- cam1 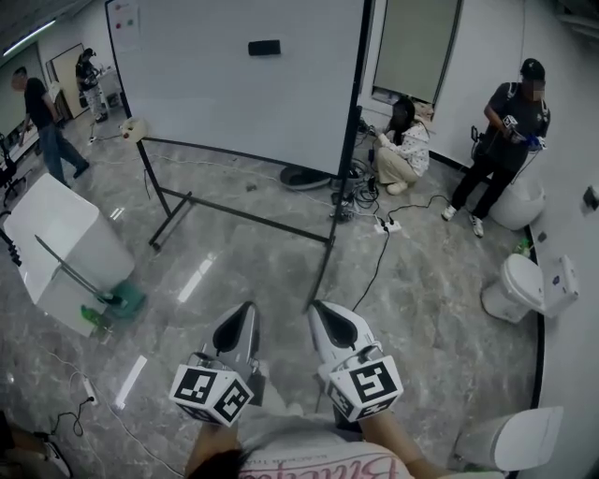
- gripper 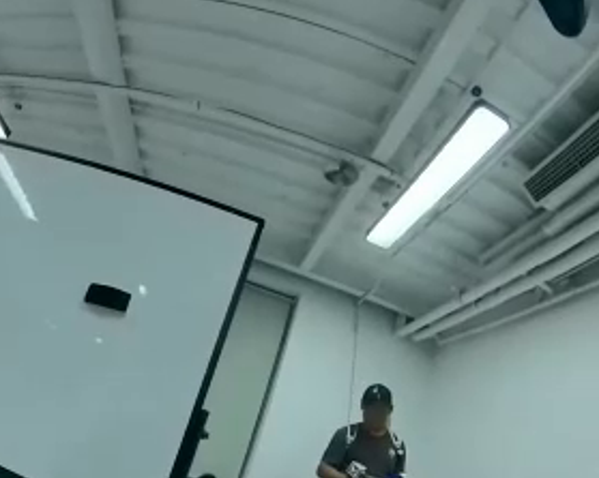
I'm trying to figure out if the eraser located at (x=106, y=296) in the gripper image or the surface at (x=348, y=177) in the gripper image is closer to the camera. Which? the eraser located at (x=106, y=296) in the gripper image
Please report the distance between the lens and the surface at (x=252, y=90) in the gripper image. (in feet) approximately 6.1 ft
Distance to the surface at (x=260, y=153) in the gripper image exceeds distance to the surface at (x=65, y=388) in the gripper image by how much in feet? approximately 5.5 ft
